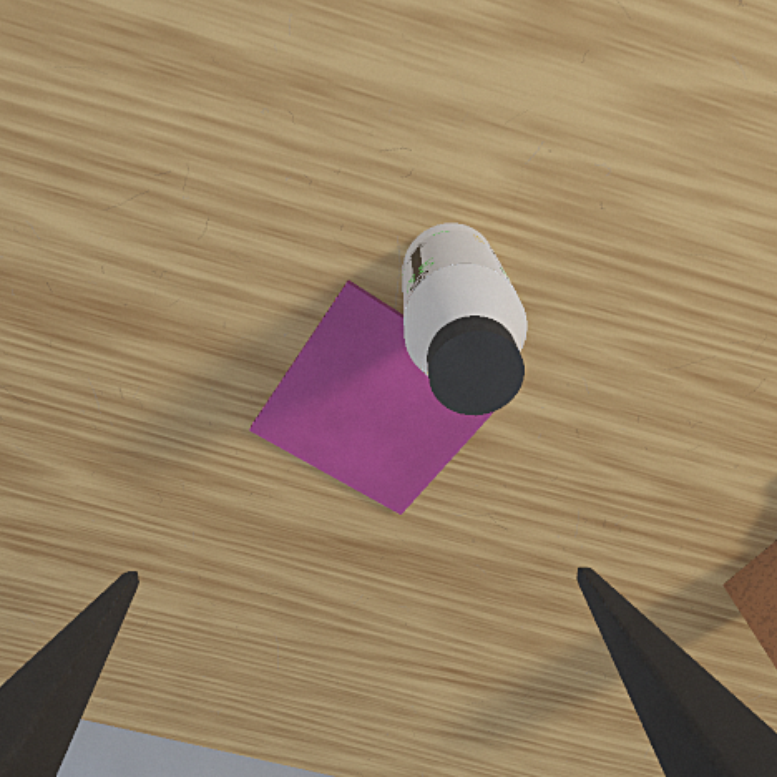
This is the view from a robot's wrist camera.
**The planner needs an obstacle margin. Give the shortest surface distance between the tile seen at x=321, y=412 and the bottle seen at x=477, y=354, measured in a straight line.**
0.9 centimetres.

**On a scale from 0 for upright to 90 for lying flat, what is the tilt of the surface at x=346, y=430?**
90 deg.

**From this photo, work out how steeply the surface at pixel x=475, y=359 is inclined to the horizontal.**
0 deg.

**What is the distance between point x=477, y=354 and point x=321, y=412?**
15.5 centimetres.

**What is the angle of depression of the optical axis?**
62 deg.

